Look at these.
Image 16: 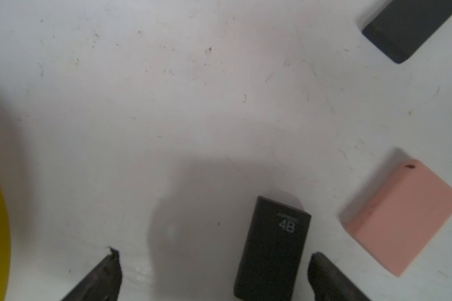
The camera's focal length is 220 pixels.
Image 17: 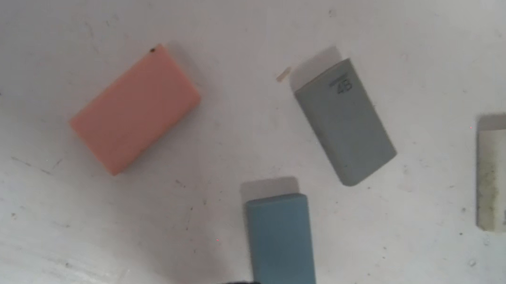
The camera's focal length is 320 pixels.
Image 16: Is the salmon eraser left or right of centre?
Right.
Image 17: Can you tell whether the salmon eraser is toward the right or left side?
Left.
